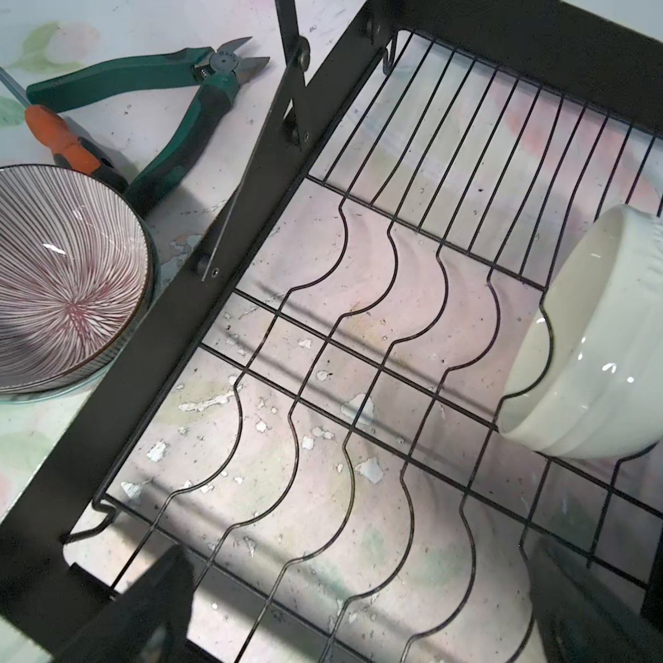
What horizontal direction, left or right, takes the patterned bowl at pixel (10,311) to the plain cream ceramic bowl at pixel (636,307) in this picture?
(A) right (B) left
A
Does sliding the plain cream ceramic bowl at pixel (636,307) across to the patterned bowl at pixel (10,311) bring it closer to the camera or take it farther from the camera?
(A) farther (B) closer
A
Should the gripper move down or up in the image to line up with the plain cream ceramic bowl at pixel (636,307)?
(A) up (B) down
A
